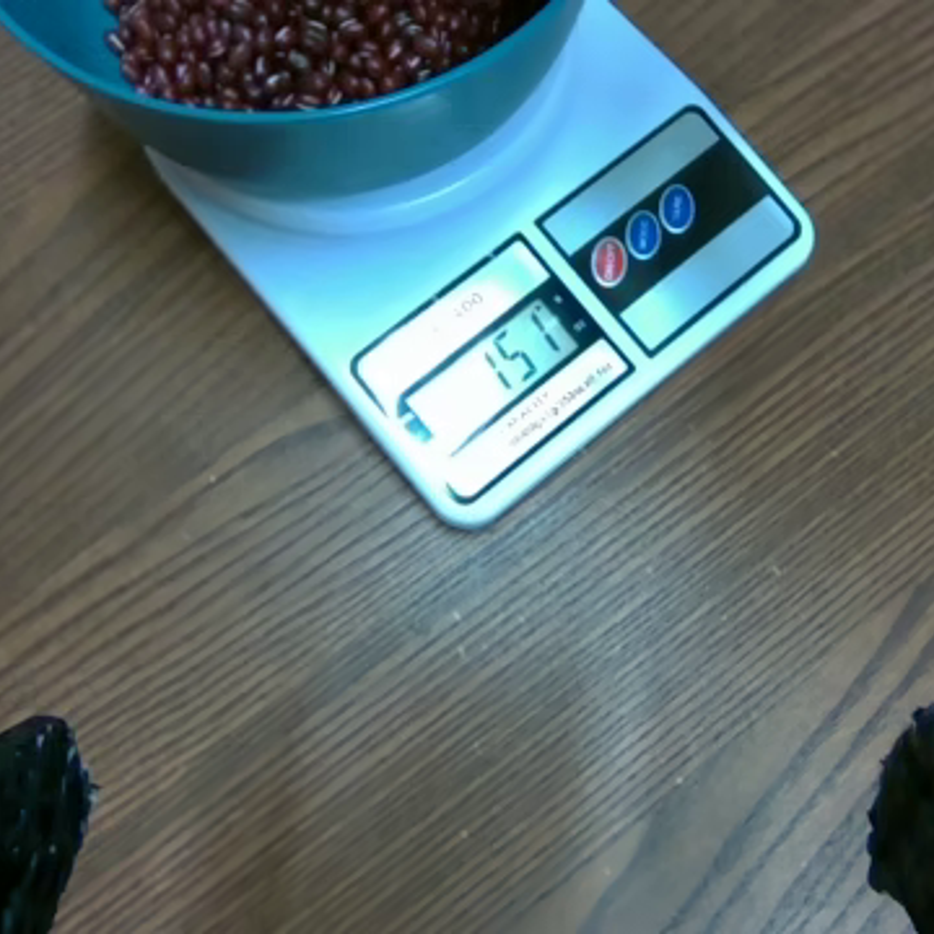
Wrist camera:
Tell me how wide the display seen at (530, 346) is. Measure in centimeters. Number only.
2.0
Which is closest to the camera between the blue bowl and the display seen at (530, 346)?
blue bowl
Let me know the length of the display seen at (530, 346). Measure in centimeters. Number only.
5.3
